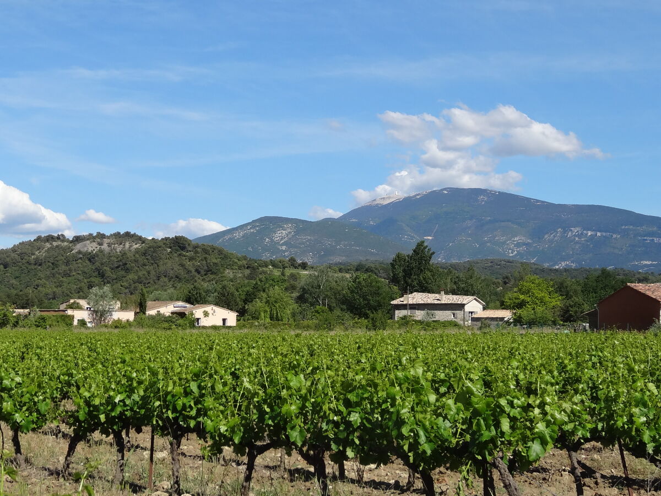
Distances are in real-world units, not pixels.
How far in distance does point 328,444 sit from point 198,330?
38101 mm

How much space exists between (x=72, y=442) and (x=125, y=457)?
2.23m

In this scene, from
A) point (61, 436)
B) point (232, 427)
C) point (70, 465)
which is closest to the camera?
point (232, 427)

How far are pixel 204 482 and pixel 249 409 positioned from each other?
178 centimetres

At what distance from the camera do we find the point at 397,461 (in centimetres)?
1076

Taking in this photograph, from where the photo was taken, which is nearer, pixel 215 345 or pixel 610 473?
pixel 610 473

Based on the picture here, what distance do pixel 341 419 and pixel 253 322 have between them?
49.4 meters

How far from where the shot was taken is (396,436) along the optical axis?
588 centimetres

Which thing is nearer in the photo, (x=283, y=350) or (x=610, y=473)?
(x=610, y=473)

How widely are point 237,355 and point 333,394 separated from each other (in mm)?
5607

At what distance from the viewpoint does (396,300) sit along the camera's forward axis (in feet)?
250

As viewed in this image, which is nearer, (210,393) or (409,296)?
(210,393)

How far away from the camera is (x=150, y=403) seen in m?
8.23

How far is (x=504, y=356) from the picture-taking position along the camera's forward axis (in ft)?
42.9

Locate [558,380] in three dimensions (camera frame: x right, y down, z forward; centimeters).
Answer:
(351, 204, 922)

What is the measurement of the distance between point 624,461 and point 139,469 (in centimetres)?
725

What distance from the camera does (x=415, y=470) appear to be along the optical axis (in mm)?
7359

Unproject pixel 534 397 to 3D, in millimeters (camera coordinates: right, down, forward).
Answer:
(2186, 1596, 6402)

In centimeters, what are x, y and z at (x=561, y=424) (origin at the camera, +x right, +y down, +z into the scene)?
(243, 186, 629)

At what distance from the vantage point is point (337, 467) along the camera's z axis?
33.9 feet

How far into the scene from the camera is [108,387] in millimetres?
8836

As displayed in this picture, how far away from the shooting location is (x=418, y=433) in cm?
562

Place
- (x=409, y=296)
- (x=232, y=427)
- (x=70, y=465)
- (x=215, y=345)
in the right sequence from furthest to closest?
(x=409, y=296) > (x=215, y=345) > (x=70, y=465) > (x=232, y=427)
